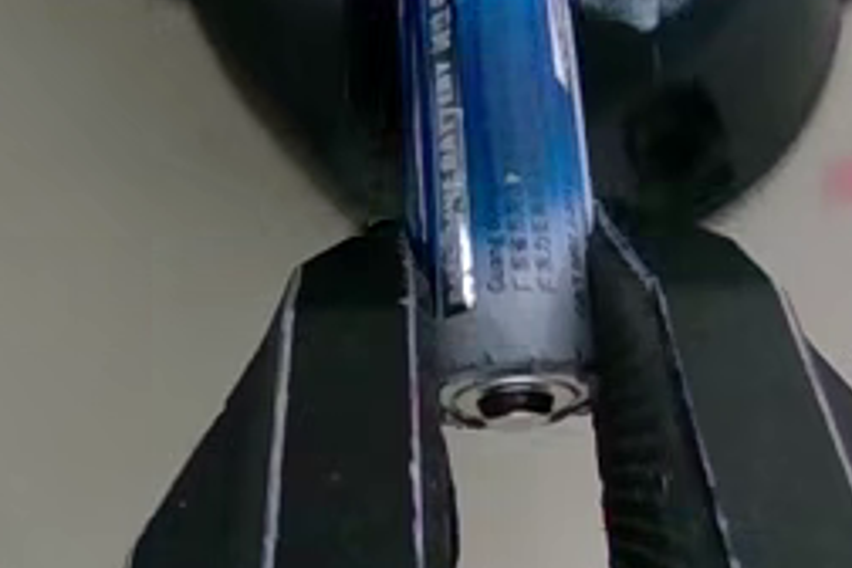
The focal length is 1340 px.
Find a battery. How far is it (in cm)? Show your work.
Position in the image: (498, 197)
Edges: (405, 131), (580, 111)
Size in the image = √((580 - 405)² + (131 - 111)²) = 176 px
Physical size ≈ 1.3 cm
Depth = focal length × physical size / size in the image = 1340 × 1.3 / 176 = 9.9 cm
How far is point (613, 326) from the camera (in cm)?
8.5
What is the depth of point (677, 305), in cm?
7.8
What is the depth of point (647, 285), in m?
0.08
